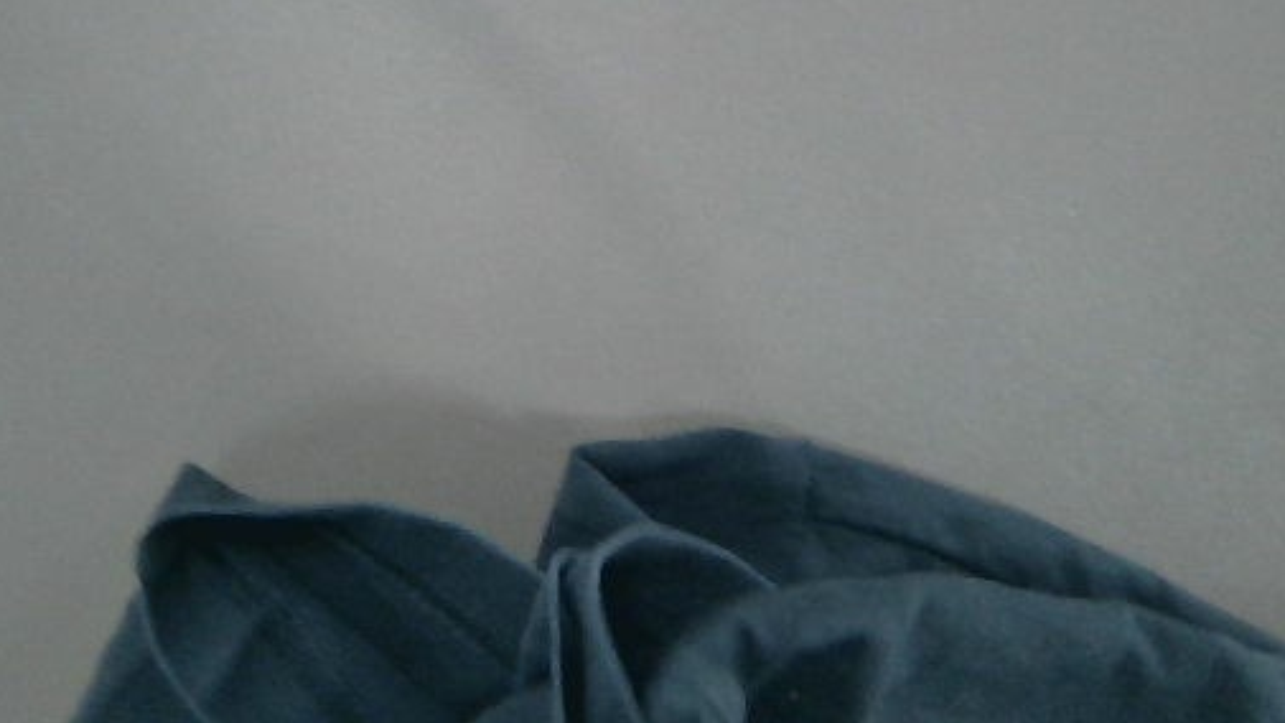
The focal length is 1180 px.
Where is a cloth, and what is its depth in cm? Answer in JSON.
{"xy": [784, 622], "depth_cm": 20.5}
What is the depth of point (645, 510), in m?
0.231
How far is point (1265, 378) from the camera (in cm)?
24.2
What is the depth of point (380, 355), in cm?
23.5
